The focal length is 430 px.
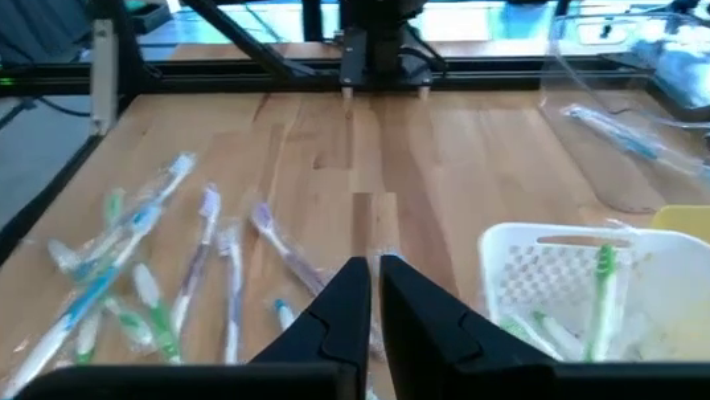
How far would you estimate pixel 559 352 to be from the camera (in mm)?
291

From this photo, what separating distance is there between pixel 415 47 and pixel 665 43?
367 mm

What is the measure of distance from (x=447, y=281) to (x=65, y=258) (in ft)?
1.070

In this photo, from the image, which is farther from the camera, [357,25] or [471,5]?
[471,5]

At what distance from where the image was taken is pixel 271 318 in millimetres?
334

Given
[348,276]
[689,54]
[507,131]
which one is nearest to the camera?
[348,276]

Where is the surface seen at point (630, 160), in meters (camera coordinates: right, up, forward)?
(0.302, 0.043, 0.479)

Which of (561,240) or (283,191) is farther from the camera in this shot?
(283,191)

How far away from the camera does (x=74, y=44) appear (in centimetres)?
272.2

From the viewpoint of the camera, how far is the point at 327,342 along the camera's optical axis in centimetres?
6.3

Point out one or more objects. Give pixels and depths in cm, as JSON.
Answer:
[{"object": "blue-white toothbrush", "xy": [623, 131], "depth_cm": 49.4}]

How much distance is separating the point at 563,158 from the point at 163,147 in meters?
0.468

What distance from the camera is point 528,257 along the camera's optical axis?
303mm

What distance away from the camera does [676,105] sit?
1.795 ft

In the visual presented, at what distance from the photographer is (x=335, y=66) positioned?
63.7 cm

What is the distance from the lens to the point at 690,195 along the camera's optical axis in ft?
1.436

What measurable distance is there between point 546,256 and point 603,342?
66 millimetres

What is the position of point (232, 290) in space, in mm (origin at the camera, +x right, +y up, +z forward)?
(-101, -74, 348)
